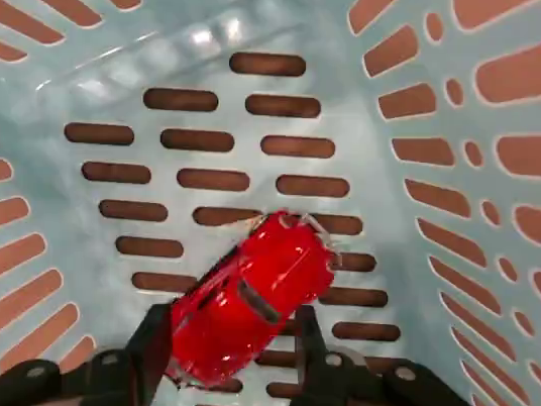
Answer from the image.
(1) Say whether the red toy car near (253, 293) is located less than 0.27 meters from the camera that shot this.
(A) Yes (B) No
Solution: A
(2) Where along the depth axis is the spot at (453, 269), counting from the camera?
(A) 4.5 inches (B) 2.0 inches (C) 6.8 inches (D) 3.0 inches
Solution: C
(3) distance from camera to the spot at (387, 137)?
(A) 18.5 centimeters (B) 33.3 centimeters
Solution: A
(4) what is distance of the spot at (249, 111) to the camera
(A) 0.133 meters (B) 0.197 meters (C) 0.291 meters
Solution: B
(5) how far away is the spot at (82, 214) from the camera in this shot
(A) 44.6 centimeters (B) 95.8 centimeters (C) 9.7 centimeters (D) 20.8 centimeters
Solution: D
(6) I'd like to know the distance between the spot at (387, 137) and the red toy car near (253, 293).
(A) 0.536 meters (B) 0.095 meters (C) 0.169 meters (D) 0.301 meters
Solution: B
